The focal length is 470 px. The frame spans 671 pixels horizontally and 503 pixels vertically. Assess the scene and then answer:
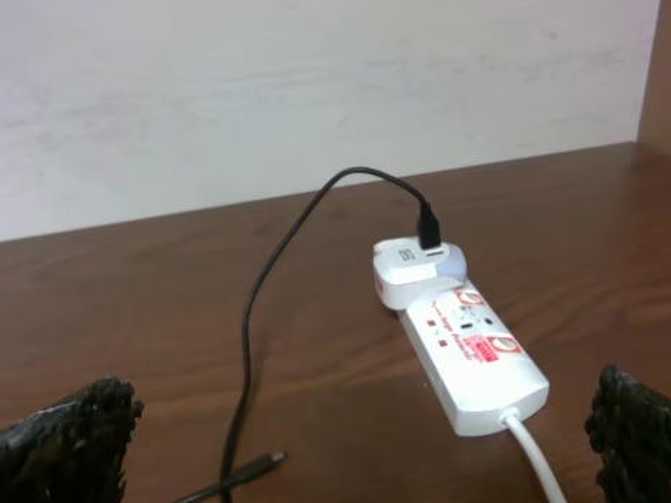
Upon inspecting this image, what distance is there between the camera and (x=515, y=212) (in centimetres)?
51.7

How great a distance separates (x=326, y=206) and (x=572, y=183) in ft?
1.008

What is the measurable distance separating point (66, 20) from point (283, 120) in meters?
0.242

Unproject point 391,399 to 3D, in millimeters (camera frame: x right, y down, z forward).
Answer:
(38, 99, 310)

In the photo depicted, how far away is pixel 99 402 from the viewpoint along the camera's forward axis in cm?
9.0

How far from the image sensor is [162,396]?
0.337m

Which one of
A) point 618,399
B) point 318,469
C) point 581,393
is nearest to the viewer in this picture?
point 618,399

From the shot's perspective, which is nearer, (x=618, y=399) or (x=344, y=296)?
(x=618, y=399)

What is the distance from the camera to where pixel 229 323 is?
40.2cm

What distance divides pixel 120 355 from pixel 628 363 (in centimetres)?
38.4

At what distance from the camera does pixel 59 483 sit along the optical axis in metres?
0.080

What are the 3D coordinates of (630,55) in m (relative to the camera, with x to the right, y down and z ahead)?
(0.396, -0.264, 0.601)

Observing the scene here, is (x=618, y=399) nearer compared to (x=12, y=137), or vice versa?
(x=618, y=399)

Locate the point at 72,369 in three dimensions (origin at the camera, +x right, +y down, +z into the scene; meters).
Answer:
(-0.208, 0.094, 0.374)

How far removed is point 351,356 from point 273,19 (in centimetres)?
38.1

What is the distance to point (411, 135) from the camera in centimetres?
60.6

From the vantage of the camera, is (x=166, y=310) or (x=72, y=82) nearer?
(x=166, y=310)

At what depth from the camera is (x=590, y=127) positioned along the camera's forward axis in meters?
0.645

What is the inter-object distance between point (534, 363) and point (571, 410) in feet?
0.141

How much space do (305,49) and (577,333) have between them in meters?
0.412

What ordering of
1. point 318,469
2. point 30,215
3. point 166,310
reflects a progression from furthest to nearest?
point 30,215 → point 166,310 → point 318,469

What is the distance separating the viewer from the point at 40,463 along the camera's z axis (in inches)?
2.95

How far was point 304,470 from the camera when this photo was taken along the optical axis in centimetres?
27.2
